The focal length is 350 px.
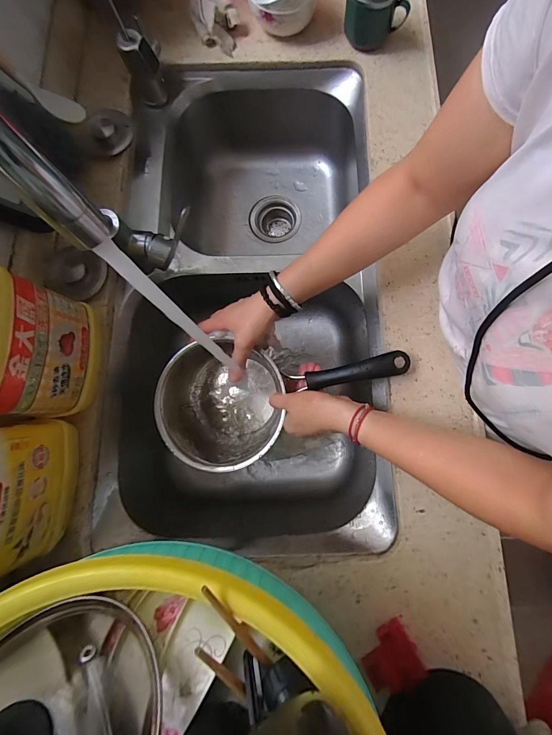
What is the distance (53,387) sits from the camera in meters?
0.41

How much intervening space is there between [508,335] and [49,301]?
44.9 cm

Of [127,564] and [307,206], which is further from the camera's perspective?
[307,206]

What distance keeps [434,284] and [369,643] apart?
444 millimetres

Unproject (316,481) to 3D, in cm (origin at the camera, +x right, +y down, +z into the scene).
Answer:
(8.0, 18.6, 63.6)

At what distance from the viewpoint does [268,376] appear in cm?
56.6

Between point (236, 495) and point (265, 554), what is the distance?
0.18 m

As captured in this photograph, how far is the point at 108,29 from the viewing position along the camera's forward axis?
1.694ft

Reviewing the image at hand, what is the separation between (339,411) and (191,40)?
649mm

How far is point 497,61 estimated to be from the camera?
18.0 cm

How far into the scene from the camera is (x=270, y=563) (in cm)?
45.8

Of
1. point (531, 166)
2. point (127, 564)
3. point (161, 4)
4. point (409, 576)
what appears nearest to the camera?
point (531, 166)

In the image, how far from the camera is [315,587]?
450 millimetres

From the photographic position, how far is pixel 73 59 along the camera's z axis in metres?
0.54

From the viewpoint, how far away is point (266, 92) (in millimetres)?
559

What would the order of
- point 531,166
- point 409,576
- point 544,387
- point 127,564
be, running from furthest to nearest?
point 409,576
point 127,564
point 544,387
point 531,166

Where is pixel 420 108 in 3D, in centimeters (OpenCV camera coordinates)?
(23.8, -42.6, 48.4)

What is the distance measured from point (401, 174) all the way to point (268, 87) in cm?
41.1

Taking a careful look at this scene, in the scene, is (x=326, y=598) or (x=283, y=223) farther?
(x=283, y=223)

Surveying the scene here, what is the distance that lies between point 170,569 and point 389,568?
283 mm

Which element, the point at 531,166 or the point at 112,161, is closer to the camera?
the point at 531,166

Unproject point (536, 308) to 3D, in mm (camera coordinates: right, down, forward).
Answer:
(165, -40, 199)

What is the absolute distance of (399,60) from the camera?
49.1cm
